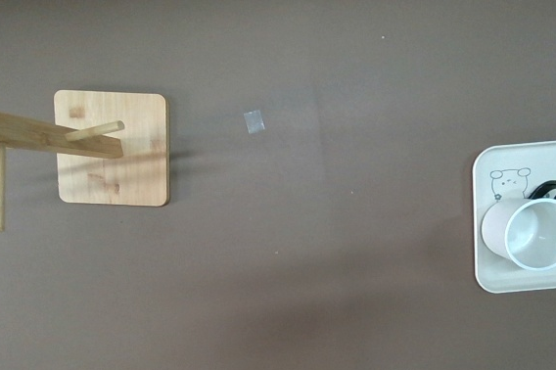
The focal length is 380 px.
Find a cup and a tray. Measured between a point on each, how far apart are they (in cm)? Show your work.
Cup: pixel (532, 232), depth: about 56.9 cm
Tray: pixel (505, 170), depth: about 55.5 cm
Gap in the image plane: about 10.2 cm
Depth gap = 56.9 - 55.5 = 1.4 cm
Straight-line distance = sqrt(gap in the image plane^2 + depth gap^2) = sqrt(10.2^2 + 1.4^2) = 10.3 cm
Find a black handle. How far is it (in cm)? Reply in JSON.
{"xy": [544, 188], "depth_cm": 54.6}
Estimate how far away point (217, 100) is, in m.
0.545
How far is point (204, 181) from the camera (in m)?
0.562
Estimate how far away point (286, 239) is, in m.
0.574
